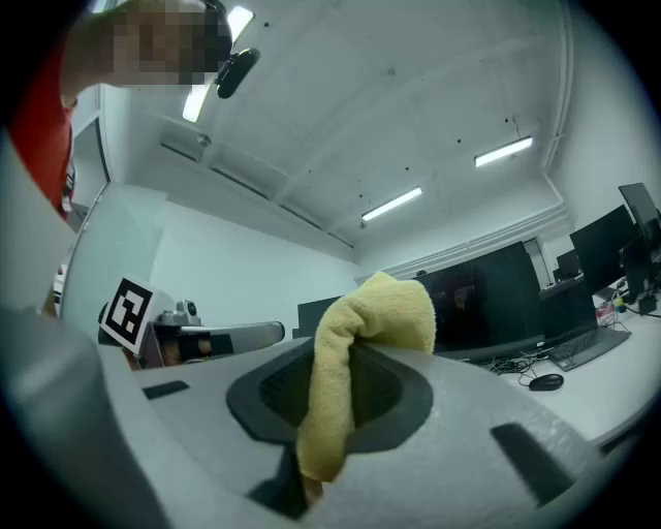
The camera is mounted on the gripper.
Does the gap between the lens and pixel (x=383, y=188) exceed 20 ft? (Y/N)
N

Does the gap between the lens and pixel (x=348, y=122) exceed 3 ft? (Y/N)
Y

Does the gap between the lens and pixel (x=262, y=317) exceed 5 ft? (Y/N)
Y

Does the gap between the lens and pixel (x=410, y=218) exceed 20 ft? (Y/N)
N

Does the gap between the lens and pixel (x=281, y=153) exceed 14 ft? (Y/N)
N

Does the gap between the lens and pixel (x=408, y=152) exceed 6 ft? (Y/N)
Y

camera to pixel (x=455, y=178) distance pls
8.3 ft

